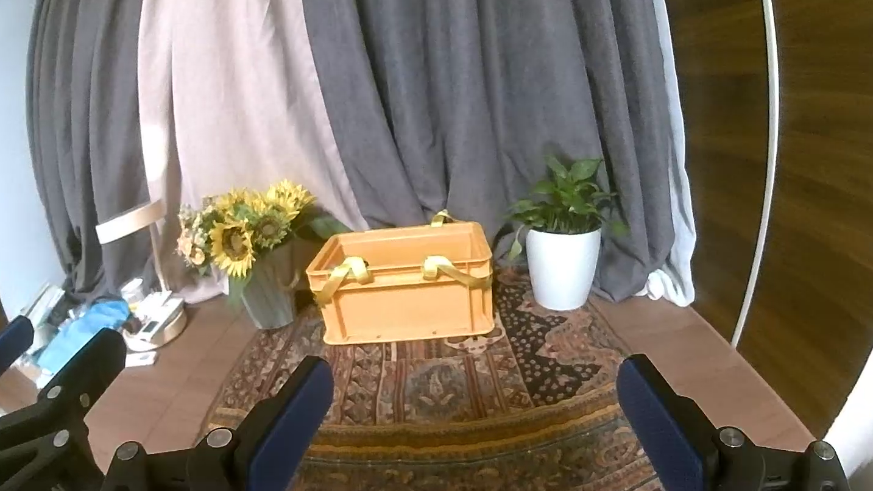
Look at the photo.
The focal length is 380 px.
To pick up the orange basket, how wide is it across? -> ~11.3 inches.
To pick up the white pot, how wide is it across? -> ~4.7 inches.
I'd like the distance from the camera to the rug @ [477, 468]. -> ~14.6 inches.
